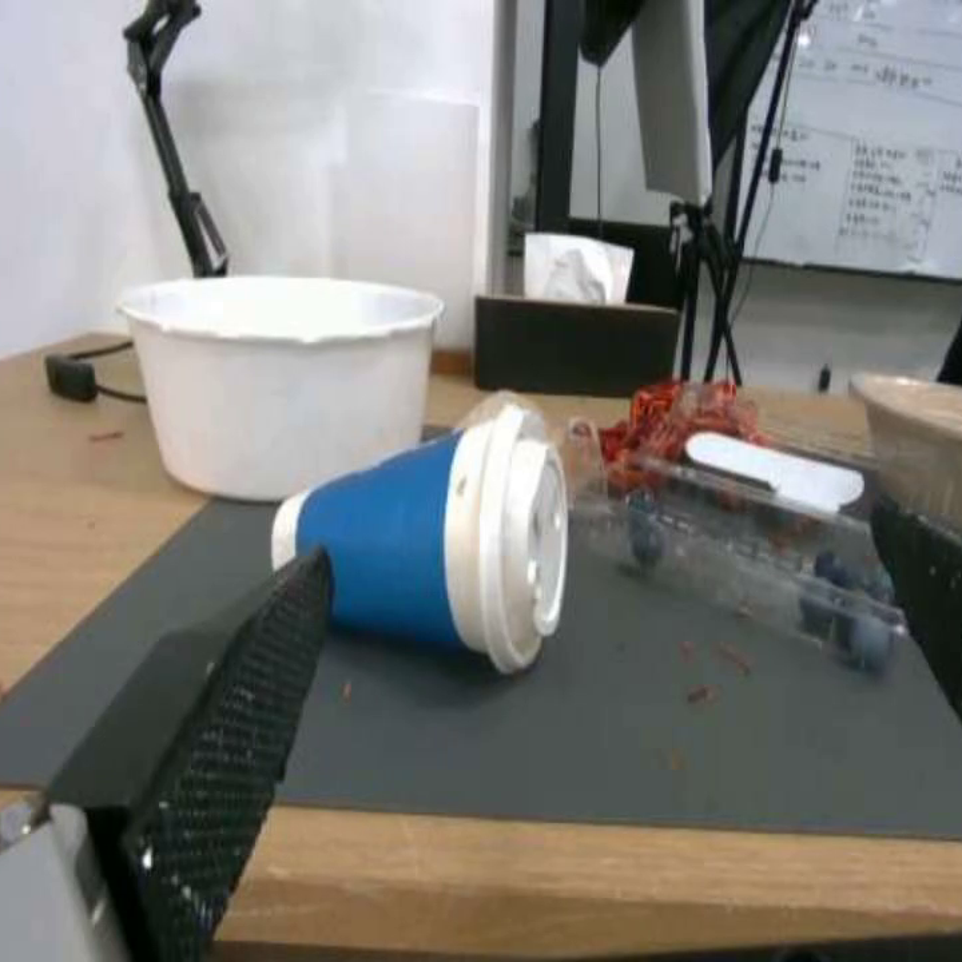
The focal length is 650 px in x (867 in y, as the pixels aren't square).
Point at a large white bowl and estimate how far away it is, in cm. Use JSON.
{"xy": [282, 373], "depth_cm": 39.4}
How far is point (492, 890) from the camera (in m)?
0.204
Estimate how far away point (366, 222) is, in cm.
74.7
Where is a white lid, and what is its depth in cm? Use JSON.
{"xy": [515, 548], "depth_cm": 25.2}
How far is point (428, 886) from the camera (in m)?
0.204
